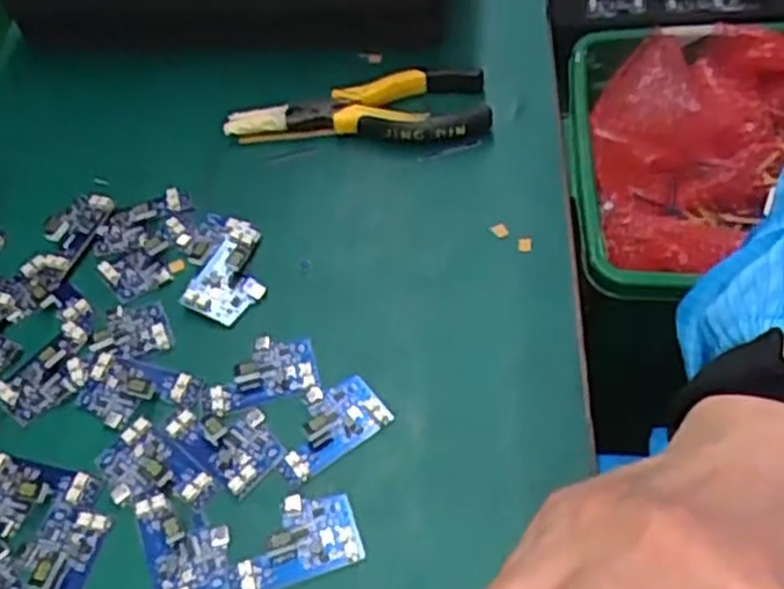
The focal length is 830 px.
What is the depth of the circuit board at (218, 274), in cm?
45.7
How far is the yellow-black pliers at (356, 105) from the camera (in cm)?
51.9
